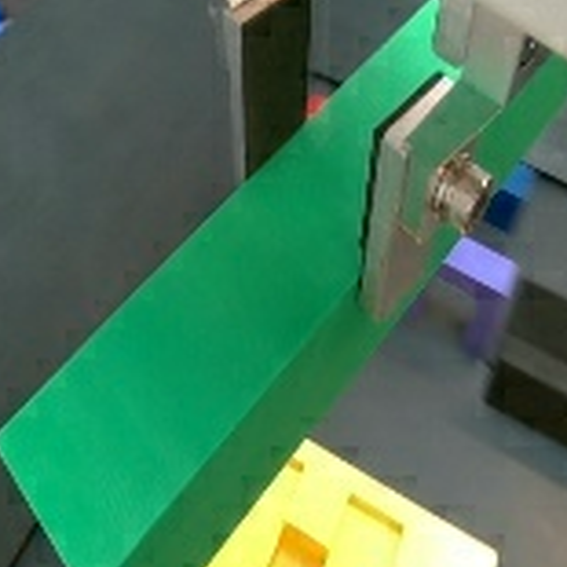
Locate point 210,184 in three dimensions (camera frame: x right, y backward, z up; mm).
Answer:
(-70, -559, 71)

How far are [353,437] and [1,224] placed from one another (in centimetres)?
29.1

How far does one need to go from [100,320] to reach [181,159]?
0.140 meters

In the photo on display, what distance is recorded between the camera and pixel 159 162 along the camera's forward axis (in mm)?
519

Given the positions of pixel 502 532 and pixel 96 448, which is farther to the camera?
pixel 502 532

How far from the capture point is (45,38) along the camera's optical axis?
1.484 ft

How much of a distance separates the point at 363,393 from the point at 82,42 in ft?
1.035

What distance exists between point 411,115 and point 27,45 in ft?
1.321

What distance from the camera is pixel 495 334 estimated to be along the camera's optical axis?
1.659ft

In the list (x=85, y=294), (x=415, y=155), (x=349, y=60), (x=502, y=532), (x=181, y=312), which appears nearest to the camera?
(x=415, y=155)

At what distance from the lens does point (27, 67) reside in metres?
0.441

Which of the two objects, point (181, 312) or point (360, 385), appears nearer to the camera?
point (181, 312)

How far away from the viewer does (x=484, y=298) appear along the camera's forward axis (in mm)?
456

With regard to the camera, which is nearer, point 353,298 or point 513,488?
point 353,298

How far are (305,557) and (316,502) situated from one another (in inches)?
1.19

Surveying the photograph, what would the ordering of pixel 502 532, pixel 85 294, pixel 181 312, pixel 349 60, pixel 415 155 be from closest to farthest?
pixel 415 155 < pixel 181 312 < pixel 502 532 < pixel 85 294 < pixel 349 60

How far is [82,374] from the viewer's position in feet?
0.445

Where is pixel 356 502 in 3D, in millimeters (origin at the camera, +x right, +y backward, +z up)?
(49, -377, -111)

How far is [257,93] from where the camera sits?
155 millimetres

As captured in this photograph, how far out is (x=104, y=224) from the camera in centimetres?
47.6

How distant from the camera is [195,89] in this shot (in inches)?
21.89

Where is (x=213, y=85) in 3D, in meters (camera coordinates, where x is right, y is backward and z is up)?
(-0.068, -0.574, 0.145)

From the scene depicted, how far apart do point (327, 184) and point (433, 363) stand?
357mm
